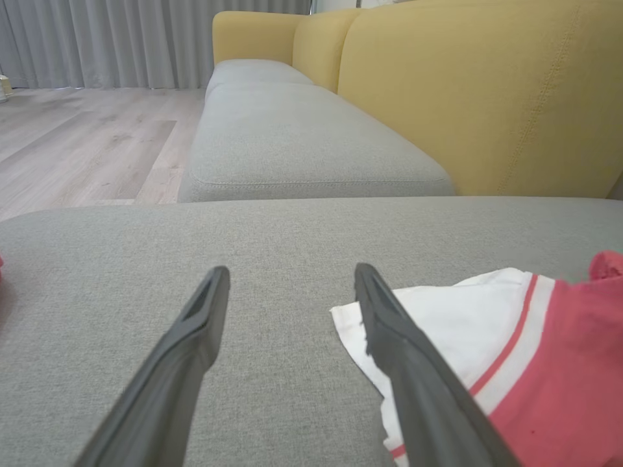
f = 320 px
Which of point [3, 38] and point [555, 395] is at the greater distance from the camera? point [3, 38]
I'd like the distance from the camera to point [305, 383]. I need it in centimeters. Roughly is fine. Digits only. 20
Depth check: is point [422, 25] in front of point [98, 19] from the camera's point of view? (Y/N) Y
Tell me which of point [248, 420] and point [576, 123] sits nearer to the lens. point [248, 420]
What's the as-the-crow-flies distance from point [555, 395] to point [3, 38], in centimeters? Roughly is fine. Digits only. 441
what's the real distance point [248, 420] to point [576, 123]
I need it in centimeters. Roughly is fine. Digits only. 71
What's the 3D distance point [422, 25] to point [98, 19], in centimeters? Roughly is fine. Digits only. 338
